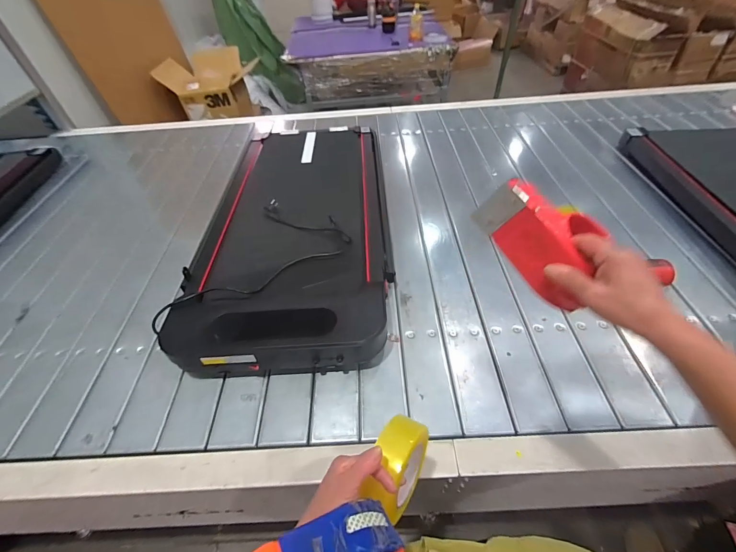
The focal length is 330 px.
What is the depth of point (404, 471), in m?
0.407
